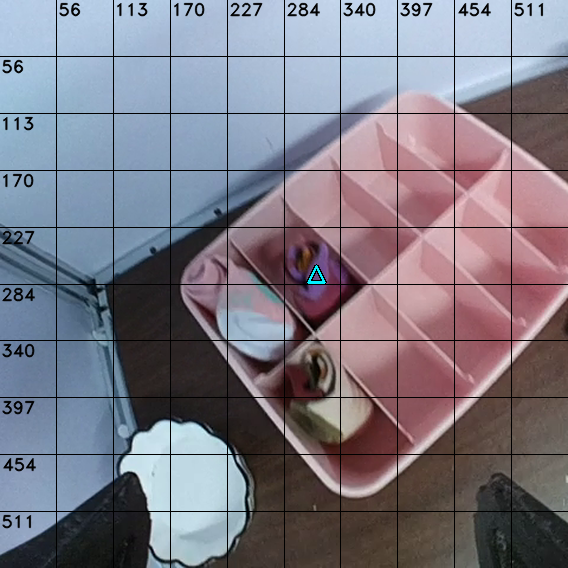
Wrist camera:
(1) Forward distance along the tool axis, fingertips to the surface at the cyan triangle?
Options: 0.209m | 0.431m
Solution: 0.209m
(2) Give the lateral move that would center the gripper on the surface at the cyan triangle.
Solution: Right by 0.003m.
